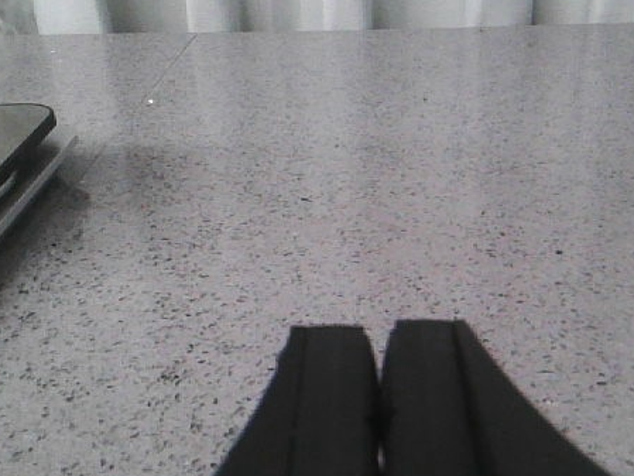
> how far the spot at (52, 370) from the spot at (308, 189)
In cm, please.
It's about 15.7 cm.
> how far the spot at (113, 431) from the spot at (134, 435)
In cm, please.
It's about 0.7 cm.
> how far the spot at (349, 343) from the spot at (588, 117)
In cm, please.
It's about 38.6 cm.
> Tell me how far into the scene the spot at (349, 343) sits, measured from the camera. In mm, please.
Somewhere near 101 mm.
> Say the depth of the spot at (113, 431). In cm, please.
It's 22.8 cm away.
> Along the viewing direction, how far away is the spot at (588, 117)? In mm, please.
About 435 mm.
